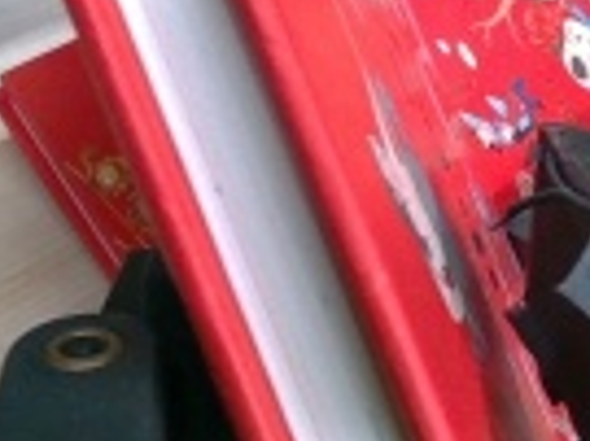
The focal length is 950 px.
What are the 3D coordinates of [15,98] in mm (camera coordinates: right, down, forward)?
(-67, -30, 231)

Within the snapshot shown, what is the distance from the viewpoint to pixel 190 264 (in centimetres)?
6.8

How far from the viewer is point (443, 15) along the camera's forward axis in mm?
300

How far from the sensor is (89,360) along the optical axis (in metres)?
0.07

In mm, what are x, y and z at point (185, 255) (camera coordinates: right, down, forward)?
(-8, 2, 68)

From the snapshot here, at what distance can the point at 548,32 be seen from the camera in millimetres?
328

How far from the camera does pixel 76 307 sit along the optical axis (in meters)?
0.25

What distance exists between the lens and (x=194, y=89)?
7.0 centimetres

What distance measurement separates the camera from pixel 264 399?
69 millimetres

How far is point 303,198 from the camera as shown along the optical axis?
73 mm

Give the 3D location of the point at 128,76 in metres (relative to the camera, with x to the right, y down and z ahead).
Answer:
(-0.012, -0.010, 0.068)

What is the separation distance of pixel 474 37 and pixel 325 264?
24.8cm

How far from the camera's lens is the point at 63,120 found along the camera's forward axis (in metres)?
0.23
